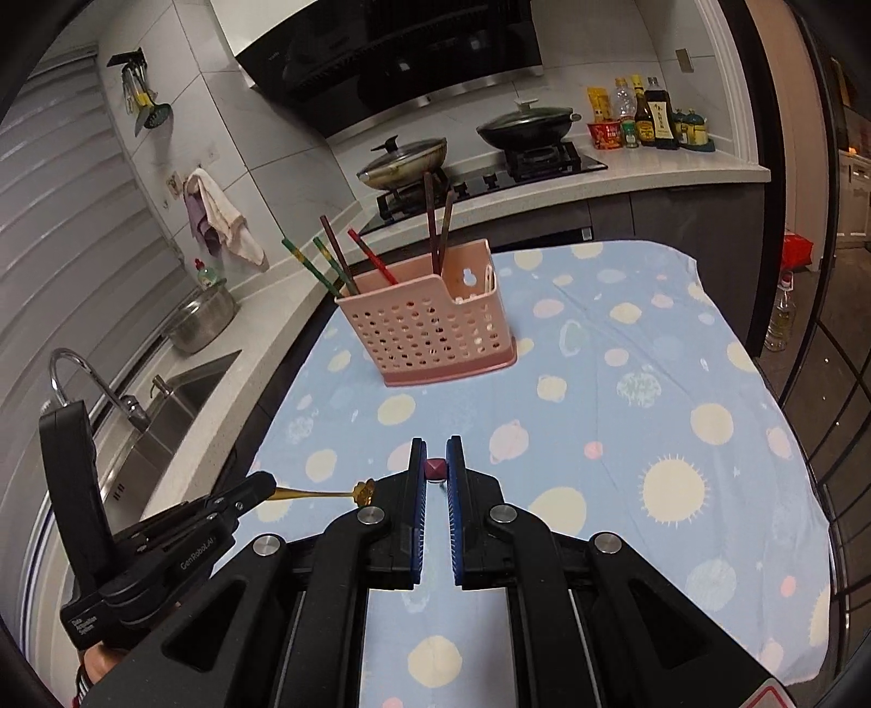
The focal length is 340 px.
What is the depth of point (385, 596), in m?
0.247
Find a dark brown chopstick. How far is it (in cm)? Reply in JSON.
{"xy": [428, 178], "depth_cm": 31.4}
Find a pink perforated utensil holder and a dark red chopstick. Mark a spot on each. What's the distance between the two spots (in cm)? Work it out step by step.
Pink perforated utensil holder: pixel (418, 335), depth ≈ 39.2 cm
Dark red chopstick: pixel (355, 237), depth ≈ 39.3 cm
Difference across the image ≈ 15.0 cm
Depth difference = 39.3 − 39.2 = 0.1 cm
Distance = √(difference across the image² + depth difference²) = √(15.0² + 0.1²) = 15.0 cm
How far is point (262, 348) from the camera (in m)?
0.596
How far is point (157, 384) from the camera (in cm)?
69.5
